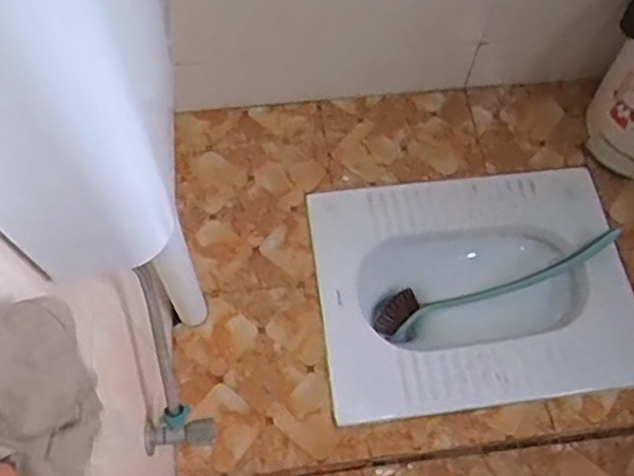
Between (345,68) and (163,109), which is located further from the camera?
(345,68)

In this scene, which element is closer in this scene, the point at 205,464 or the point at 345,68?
the point at 205,464

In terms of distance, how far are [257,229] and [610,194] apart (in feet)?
2.229

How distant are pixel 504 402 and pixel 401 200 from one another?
1.347 ft

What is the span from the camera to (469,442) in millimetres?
1044

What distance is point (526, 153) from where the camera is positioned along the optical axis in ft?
4.188

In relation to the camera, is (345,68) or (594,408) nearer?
(594,408)

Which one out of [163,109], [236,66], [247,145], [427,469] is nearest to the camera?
[163,109]

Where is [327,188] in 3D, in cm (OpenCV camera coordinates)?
(2.1, -9.6, 124.9)

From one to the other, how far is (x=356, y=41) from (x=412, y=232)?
434mm

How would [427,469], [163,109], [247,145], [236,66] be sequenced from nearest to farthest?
1. [163,109]
2. [427,469]
3. [247,145]
4. [236,66]

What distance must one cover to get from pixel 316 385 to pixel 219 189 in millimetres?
421

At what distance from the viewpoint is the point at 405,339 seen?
1.278 meters

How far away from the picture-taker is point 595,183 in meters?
1.223

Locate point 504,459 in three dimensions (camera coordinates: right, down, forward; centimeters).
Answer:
(33.9, 39.8, 115.9)

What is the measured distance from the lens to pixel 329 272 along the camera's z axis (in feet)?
3.831

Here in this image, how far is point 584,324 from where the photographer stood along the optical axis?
1.133 meters

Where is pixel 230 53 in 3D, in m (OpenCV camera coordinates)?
(-0.194, -0.411, 1.443)

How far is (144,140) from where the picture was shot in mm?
633

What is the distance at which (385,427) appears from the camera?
3.417ft

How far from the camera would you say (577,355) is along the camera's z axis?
106.5 cm

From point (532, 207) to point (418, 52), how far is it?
0.392m

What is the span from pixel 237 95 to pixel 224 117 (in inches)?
7.32
